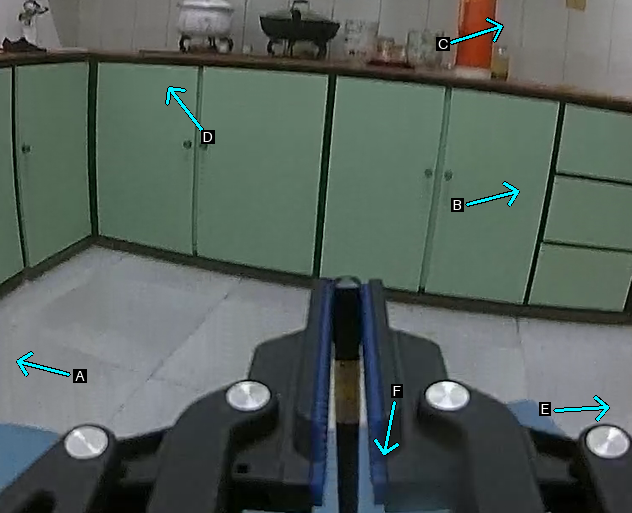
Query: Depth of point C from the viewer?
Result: 188cm
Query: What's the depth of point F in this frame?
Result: 8cm
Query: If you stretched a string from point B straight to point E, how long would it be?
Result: 74cm
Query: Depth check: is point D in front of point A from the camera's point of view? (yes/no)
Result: No
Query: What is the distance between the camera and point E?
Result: 125cm
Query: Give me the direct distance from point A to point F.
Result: 148cm
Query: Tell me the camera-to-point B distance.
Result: 157cm
